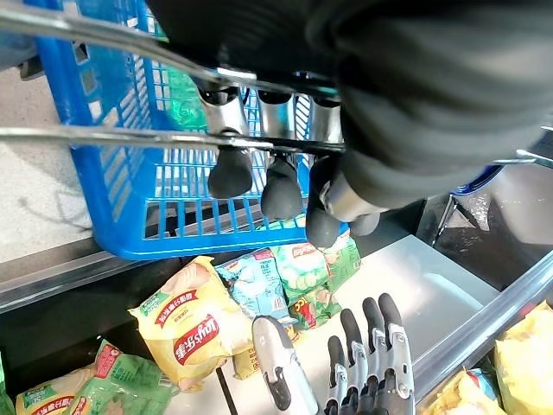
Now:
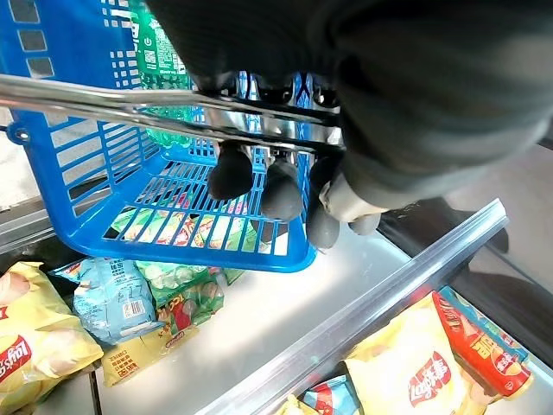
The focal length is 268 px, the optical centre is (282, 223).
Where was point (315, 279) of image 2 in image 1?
[405, 298]
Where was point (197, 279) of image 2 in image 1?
[318, 285]
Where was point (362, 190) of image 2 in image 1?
on the gripper
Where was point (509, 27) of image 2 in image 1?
on the gripper
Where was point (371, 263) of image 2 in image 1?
[452, 287]
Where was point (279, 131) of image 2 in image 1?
on the gripper
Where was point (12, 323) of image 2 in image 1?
[201, 303]
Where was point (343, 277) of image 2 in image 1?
[430, 298]
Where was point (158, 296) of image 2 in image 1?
[291, 295]
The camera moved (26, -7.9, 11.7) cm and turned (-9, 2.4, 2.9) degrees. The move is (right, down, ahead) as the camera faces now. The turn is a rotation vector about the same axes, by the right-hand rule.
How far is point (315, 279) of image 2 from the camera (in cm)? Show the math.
In image 1: (405, 298)
Lens distortion: small
Corrected for the turn = (405, 298) rotated by (9, -2.4, -2.9) degrees = (391, 248)
Disparity in x = 391 - 315 = 76 px
Pixels from centre = 391 - 282 = 109 px
Depth = (focal length × move right - pixels from centre × move ahead) / disparity = (268 × 26 - 109 × 11.7) / 76 = (6968 - 1275.3) / 76 = 5692.7 / 76 = 74.9 cm
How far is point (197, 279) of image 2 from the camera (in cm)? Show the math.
In image 1: (318, 285)
Lens distortion: small
Corrected for the turn = (318, 285) rotated by (9, -2.4, -2.9) degrees = (308, 240)
Disparity in x = 308 - 197 = 111 px
Pixels from centre = 308 - 282 = 26 px
Depth = (focal length × move right - pixels from centre × move ahead) / disparity = (268 × 26 - 26 × 11.7) / 111 = (6968 - 304.2) / 111 = 6663.8 / 111 = 60.0 cm
